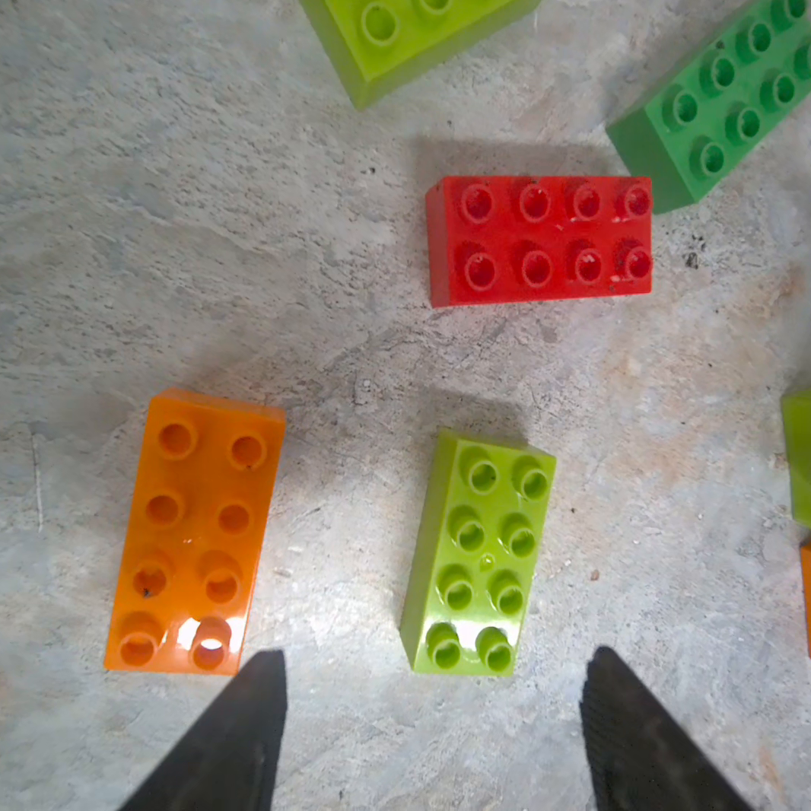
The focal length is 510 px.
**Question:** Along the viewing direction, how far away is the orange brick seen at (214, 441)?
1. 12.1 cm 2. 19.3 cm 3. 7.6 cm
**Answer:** 1

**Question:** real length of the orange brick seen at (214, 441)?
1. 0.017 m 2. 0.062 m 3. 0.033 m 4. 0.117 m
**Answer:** 2

